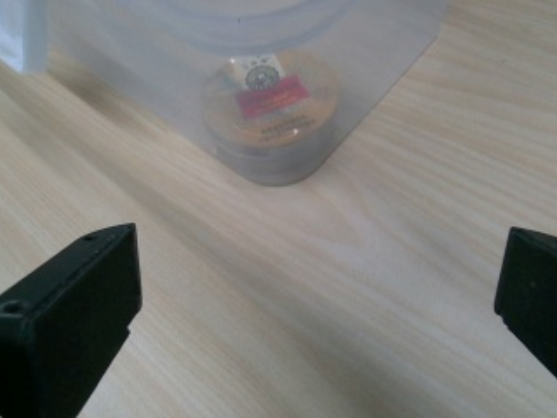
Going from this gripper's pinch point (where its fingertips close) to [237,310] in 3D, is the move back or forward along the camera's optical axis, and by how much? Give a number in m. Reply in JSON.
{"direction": "forward", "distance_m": 0.059}

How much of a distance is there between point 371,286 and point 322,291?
0.073ft

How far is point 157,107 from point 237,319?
14.0 cm

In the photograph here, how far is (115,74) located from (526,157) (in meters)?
0.250

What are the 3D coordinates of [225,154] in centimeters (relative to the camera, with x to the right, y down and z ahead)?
(-2.9, -3.0, 21.0)

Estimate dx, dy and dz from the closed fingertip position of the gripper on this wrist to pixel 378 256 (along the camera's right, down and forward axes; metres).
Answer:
(0.038, 0.014, 0.065)

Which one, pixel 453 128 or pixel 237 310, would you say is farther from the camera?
pixel 453 128

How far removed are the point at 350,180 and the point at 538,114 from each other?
4.46 inches

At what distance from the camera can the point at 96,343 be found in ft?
0.238

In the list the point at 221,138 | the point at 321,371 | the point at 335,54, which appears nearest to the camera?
the point at 321,371

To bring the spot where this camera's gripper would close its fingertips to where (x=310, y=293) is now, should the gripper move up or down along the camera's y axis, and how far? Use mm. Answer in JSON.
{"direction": "down", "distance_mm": 30}

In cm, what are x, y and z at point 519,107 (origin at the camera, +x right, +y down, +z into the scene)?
(13.6, -5.7, 21.1)

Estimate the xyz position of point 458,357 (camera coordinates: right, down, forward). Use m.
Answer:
(0.075, 0.062, 0.155)

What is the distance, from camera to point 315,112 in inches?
8.38

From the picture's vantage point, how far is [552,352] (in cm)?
7.6

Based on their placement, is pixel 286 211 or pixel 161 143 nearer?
pixel 286 211

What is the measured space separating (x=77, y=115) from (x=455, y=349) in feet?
0.800

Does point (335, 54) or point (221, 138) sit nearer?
point (221, 138)

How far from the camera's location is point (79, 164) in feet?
0.713

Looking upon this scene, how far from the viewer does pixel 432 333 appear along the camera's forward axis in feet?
0.526

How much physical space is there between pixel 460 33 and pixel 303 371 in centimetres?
22.6

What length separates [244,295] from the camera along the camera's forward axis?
0.572ft

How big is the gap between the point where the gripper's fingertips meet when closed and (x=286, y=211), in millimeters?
80

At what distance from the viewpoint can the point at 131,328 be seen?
0.563ft

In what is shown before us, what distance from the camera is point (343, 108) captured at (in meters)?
0.219

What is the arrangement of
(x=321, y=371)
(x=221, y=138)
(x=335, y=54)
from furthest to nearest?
1. (x=335, y=54)
2. (x=221, y=138)
3. (x=321, y=371)

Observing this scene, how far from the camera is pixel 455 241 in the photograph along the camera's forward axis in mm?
178
